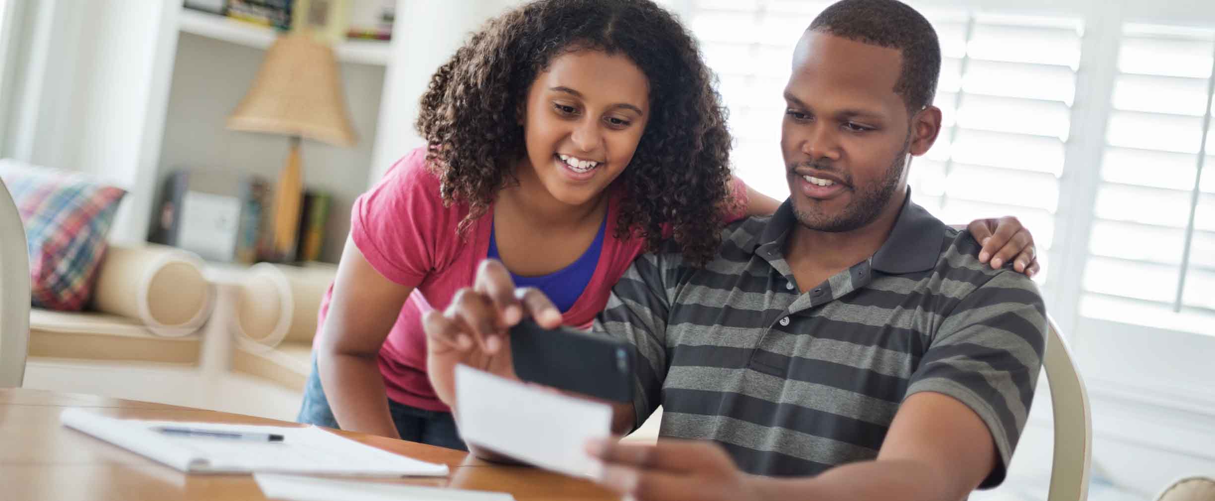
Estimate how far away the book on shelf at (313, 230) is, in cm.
366.2
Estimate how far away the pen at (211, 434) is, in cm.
102.5
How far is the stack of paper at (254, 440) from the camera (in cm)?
96.8
